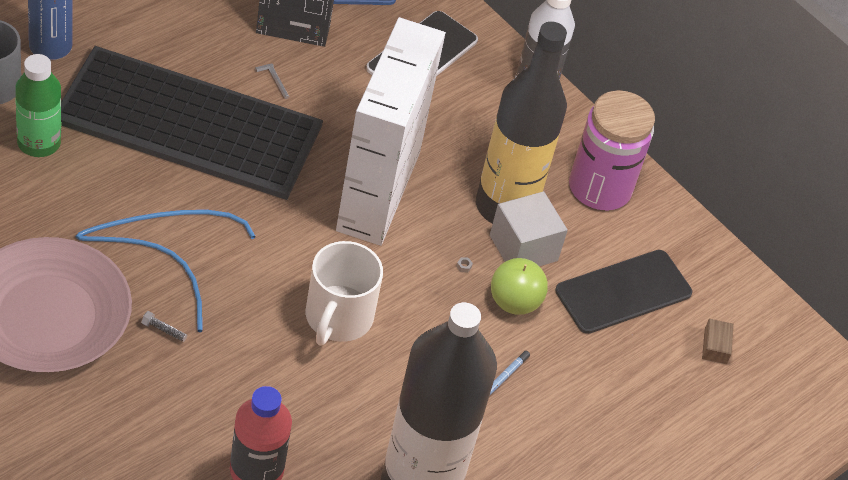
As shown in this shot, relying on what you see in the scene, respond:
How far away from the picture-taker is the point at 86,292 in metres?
2.237

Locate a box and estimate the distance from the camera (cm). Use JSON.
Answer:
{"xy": [389, 130], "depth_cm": 218.9}

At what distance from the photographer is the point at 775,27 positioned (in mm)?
2500

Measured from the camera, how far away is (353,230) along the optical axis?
2.336 metres

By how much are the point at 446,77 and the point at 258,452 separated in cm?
67.1

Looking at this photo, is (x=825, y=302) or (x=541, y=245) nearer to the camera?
(x=541, y=245)

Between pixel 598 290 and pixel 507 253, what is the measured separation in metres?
0.116

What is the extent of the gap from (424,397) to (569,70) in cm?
103.3

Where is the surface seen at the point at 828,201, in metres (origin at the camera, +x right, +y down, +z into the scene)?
(0.525, -0.050, 2.570)

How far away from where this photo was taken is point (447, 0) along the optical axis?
2615 mm

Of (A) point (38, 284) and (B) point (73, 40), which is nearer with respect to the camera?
(A) point (38, 284)

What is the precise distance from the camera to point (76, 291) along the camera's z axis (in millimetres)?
2236

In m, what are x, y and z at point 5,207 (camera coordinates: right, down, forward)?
(-0.486, -0.038, 2.301)

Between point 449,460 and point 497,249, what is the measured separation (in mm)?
400

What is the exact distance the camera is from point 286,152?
2.390 metres

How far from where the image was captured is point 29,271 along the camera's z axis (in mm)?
2240

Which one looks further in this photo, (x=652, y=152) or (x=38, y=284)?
(x=652, y=152)

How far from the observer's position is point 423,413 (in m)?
1.975
